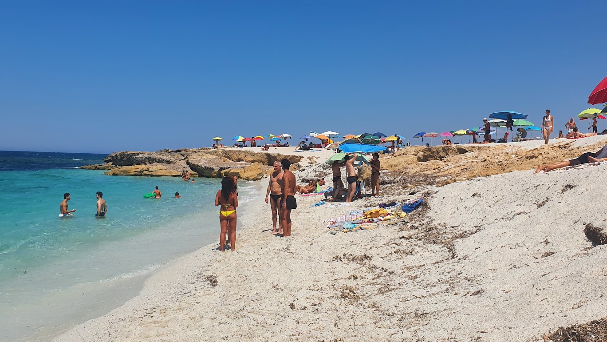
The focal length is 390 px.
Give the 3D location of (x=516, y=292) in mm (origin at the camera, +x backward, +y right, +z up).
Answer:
(-3610, 2013, -1147)

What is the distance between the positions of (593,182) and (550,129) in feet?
34.4

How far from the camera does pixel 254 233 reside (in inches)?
392

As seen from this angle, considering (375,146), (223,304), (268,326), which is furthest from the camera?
(375,146)

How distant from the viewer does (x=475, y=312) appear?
11.5ft

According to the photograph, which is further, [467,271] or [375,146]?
[375,146]

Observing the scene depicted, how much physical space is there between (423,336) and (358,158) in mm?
11878

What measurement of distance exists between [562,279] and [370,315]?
6.19 ft

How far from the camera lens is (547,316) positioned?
9.77 ft

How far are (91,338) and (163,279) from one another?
2.12m

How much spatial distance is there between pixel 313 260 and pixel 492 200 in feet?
11.6

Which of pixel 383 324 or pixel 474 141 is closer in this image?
pixel 383 324

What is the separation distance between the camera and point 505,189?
725 centimetres

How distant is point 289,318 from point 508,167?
8.92m

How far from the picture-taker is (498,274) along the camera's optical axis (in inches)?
167

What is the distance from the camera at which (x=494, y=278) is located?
4.18m

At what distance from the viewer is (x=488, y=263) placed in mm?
4649

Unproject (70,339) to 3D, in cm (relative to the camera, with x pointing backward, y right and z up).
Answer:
(-491, -286, -206)

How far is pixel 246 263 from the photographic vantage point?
6.96 meters

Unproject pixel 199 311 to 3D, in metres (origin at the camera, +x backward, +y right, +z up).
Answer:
(-5.26, -1.38, -1.86)

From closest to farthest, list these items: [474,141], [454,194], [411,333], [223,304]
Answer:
[411,333]
[223,304]
[454,194]
[474,141]

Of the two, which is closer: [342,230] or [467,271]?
[467,271]

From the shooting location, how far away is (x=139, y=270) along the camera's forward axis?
305 inches
